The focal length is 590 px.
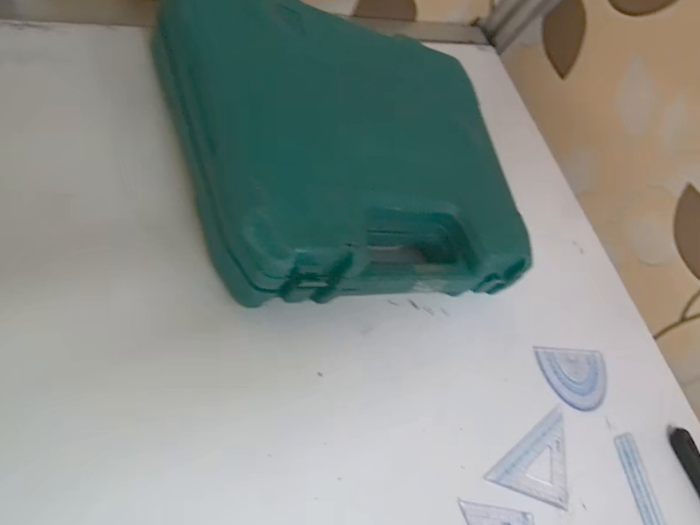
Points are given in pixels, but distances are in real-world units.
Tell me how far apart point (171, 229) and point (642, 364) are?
0.476m

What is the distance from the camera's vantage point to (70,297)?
315 mm

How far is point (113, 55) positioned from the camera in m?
0.401

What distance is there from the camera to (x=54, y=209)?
1.097 feet

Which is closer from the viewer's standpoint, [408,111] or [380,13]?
[408,111]

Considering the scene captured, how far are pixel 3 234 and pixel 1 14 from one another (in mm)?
133

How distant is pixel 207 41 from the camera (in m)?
0.366

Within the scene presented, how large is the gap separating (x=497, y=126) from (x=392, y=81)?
0.706ft

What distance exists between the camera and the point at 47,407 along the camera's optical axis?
0.286 metres

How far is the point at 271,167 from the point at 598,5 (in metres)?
0.520

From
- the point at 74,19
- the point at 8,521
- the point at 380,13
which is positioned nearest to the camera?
the point at 8,521

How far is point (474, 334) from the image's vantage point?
0.456 m

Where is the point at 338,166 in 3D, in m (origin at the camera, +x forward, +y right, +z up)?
(0.374, -0.003, 0.051)

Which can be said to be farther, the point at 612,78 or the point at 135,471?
the point at 612,78

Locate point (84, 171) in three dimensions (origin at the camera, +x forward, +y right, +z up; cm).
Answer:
(35.3, -13.2, 4.0)

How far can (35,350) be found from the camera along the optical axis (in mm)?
296

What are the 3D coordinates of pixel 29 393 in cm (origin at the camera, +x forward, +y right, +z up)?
(28.5, -13.4, -5.6)

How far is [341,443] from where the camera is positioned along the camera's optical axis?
34.9cm

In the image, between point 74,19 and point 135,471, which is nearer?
point 135,471

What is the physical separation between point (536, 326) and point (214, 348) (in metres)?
0.290

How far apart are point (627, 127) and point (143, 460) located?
62.2 cm

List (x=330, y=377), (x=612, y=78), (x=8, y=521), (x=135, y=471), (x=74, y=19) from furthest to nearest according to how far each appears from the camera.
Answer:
1. (x=612, y=78)
2. (x=74, y=19)
3. (x=330, y=377)
4. (x=135, y=471)
5. (x=8, y=521)

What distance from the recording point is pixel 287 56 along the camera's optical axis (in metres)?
0.394
